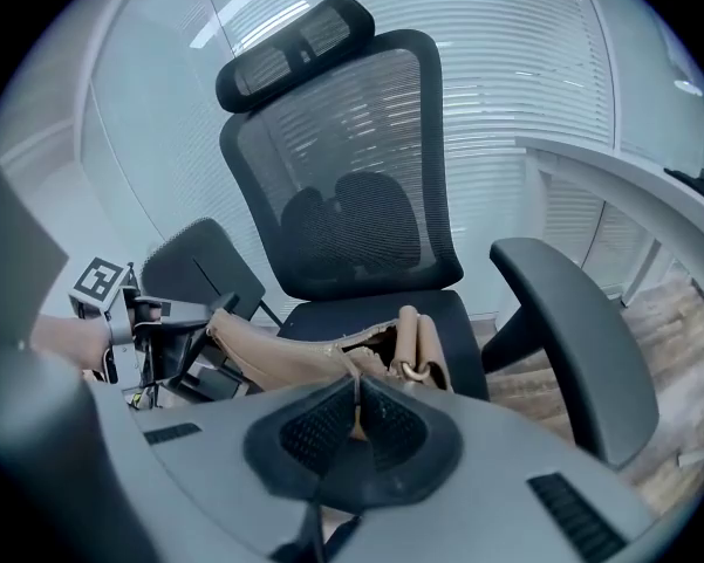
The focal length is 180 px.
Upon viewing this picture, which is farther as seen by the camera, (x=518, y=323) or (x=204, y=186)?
(x=204, y=186)

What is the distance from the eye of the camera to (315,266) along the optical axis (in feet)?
1.45

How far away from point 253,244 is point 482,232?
90.2 cm

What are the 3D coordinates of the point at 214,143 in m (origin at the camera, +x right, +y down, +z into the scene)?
(-0.491, -0.495, 0.443)

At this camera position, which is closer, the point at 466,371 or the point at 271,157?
the point at 466,371

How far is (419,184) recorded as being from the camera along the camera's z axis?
281 mm

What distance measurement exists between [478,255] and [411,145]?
17.97 inches

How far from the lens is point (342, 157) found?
0.986 ft

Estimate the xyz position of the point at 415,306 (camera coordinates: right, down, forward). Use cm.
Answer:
(14.8, 5.8, 39.6)

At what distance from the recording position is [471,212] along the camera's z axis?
44.8 cm

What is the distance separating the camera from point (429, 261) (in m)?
0.35

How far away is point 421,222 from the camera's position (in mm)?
313

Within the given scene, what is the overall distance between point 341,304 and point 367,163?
35.0 cm

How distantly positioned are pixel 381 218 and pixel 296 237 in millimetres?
204

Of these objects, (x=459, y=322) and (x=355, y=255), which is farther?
(x=355, y=255)

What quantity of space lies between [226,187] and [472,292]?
1068 millimetres

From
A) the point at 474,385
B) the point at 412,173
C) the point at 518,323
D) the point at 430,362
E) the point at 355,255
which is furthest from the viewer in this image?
the point at 355,255

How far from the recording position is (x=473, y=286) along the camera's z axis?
612 millimetres

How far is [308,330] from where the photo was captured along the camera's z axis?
445 millimetres

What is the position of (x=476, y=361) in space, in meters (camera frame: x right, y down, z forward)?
(0.218, 0.140, 0.255)

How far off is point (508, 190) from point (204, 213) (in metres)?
1.18

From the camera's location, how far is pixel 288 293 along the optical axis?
0.53 metres

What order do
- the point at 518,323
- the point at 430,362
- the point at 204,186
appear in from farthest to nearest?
the point at 204,186, the point at 518,323, the point at 430,362
